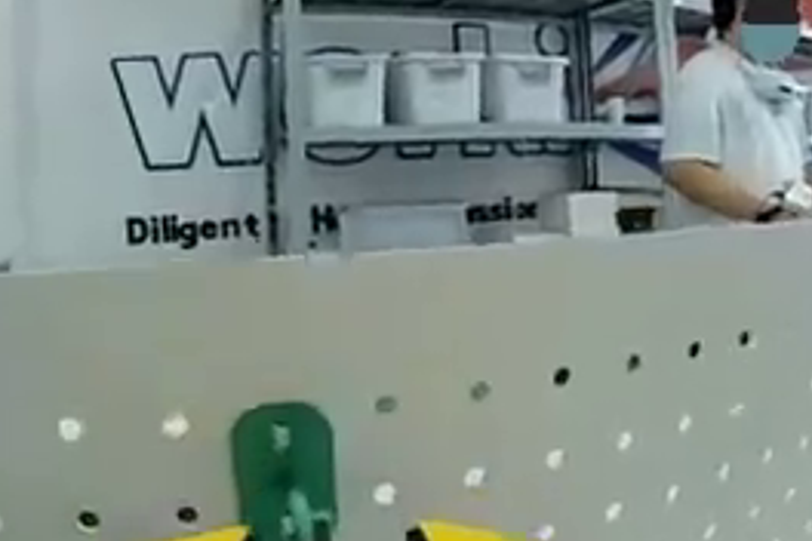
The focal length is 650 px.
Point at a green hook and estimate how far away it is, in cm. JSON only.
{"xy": [284, 481], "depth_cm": 15.5}
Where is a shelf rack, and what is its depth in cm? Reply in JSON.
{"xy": [465, 133], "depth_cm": 214.1}
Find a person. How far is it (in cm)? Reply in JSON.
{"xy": [742, 121], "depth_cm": 131.4}
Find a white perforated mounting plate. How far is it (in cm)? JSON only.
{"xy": [705, 428], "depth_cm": 18.4}
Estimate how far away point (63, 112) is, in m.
2.41
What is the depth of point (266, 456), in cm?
15.3
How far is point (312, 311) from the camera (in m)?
0.15
